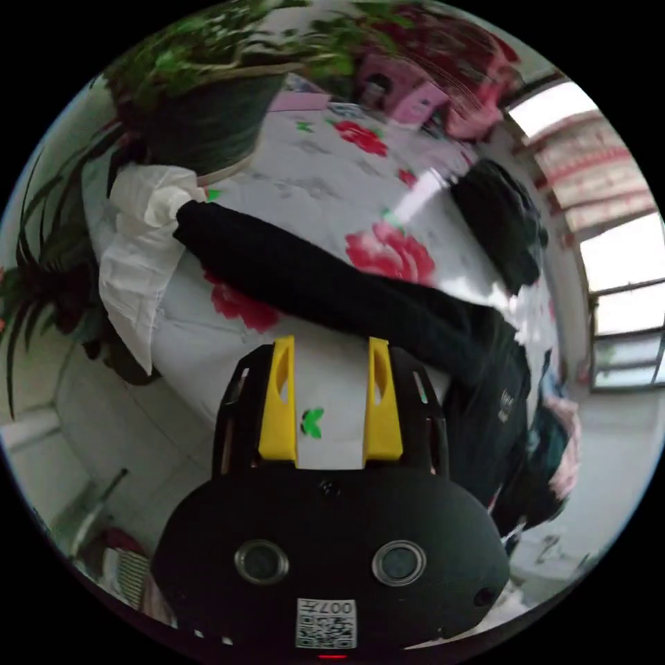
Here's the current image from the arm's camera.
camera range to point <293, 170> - 26 centimeters
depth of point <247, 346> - 21 centimeters
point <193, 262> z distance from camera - 20 centimeters
